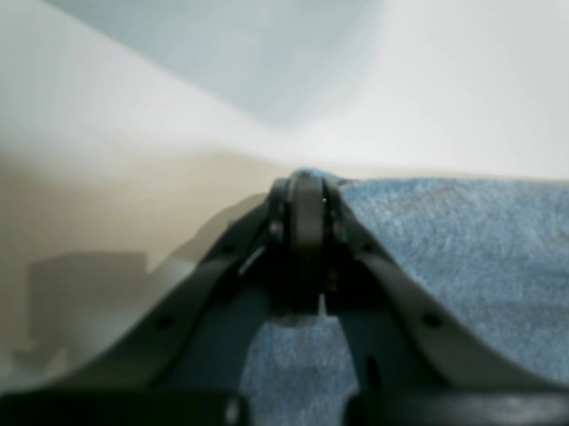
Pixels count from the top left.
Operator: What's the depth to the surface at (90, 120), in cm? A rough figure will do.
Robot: Approximately 16 cm.
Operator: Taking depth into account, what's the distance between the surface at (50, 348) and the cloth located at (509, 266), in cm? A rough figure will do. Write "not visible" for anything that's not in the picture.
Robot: Approximately 21 cm.
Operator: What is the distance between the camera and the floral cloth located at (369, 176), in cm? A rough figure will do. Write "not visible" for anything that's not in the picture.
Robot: not visible
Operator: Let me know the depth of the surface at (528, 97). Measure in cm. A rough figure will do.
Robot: Approximately 16 cm.
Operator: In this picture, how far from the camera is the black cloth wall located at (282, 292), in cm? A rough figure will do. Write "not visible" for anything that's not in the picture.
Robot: not visible
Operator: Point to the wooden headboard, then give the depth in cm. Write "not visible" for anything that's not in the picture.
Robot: not visible
